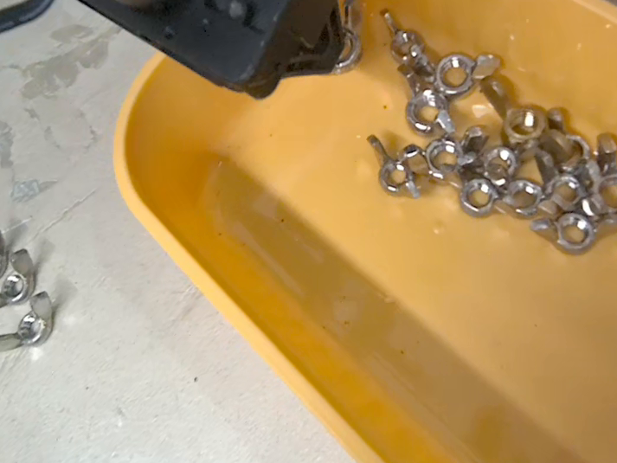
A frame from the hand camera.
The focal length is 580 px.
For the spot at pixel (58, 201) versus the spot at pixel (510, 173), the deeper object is the spot at pixel (58, 201).
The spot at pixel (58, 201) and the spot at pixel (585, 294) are 0.266m apart.
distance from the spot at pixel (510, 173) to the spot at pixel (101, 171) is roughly 0.213m
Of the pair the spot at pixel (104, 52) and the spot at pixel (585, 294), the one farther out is the spot at pixel (104, 52).
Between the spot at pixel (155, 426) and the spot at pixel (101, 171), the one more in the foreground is the spot at pixel (155, 426).
